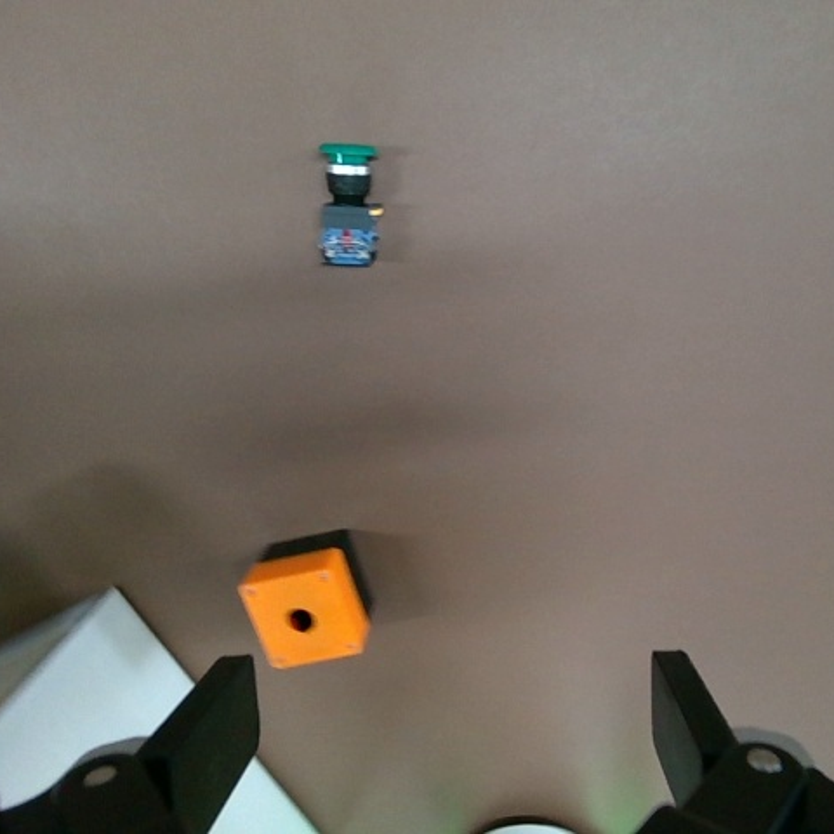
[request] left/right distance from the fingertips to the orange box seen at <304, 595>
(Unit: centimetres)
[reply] 13 cm left
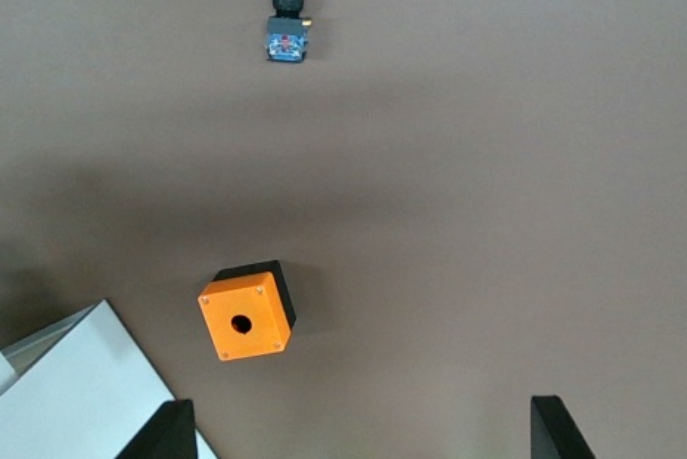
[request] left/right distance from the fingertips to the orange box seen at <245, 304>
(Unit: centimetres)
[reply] 14 cm left
